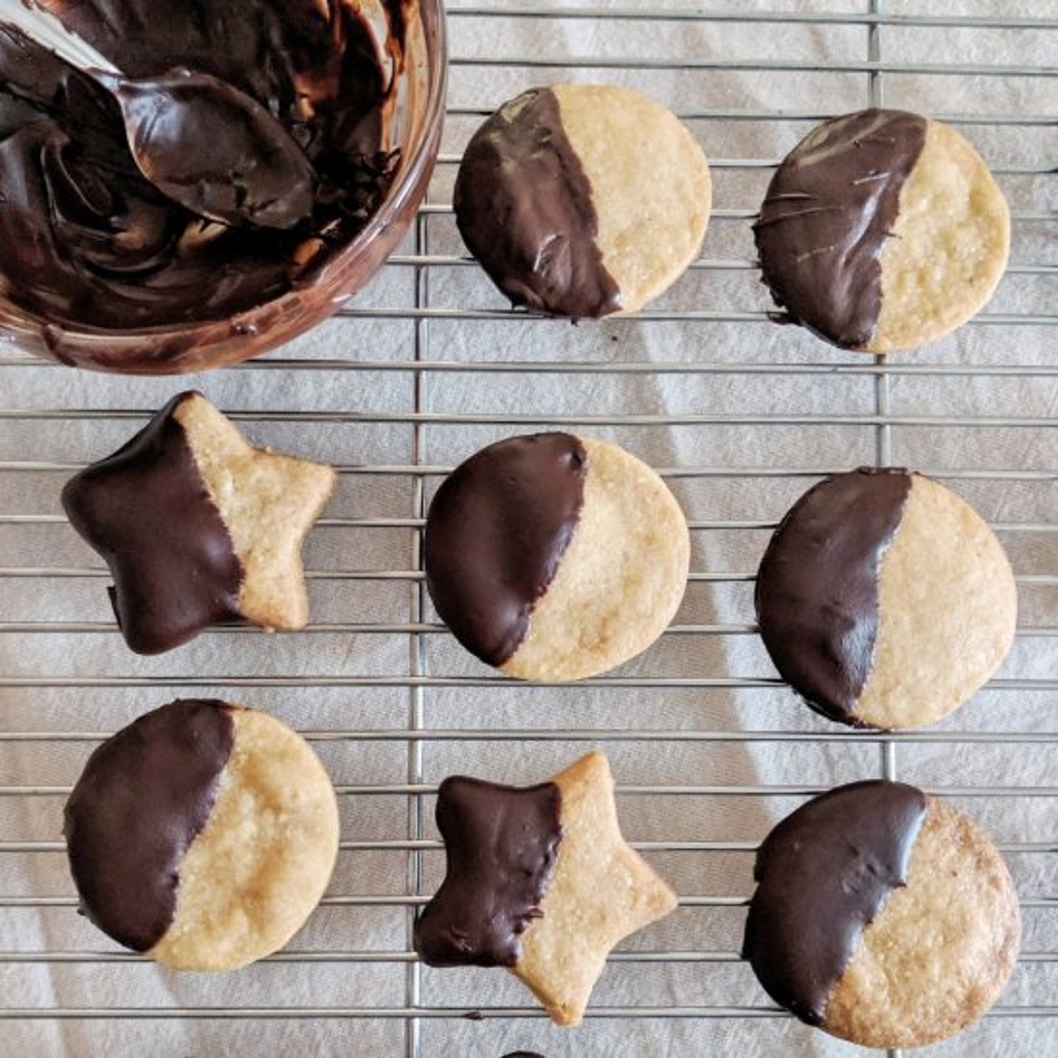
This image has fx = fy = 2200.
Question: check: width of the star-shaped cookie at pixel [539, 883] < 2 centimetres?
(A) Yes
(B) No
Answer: B

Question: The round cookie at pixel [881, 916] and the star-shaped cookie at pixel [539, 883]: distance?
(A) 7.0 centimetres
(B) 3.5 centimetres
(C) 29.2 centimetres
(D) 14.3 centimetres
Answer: A

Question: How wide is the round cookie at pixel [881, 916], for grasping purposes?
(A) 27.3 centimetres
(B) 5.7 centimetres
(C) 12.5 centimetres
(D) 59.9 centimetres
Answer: B

